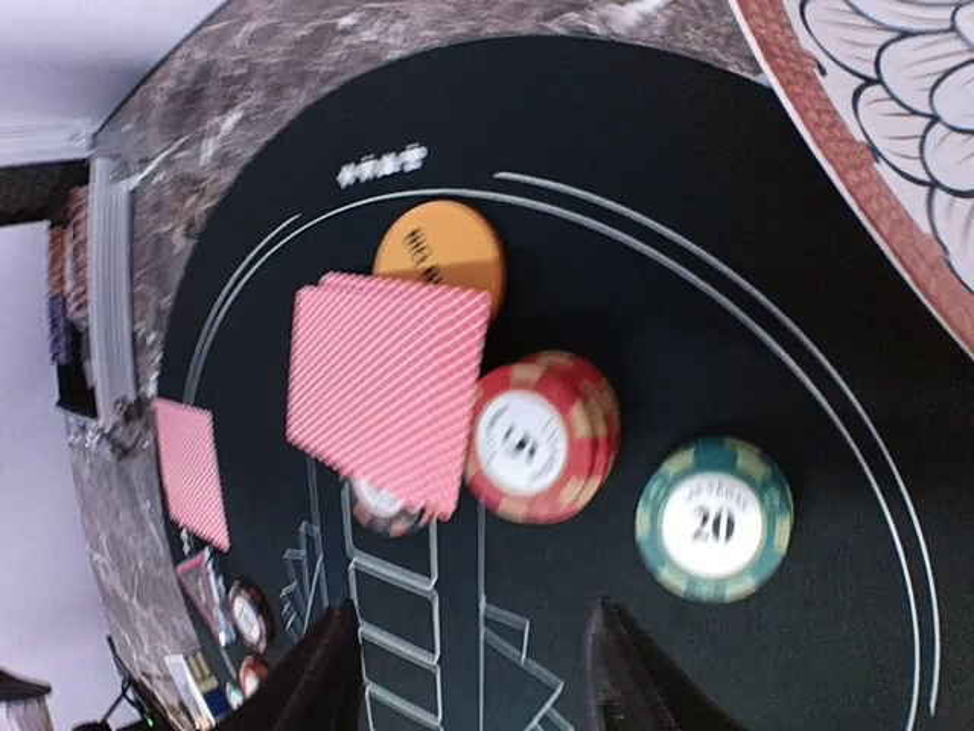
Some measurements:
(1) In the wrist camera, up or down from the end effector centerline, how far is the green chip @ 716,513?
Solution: Should be 0.006 meters up.
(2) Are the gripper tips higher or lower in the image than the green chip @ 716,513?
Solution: In the image, the gripper tips appear lower than the green chip @ 716,513.
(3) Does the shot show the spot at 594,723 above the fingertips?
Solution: No.
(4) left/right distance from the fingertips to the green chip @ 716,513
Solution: Best guess: 0.058 meters to the right.
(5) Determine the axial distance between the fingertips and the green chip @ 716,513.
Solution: 0.025 meters forward.
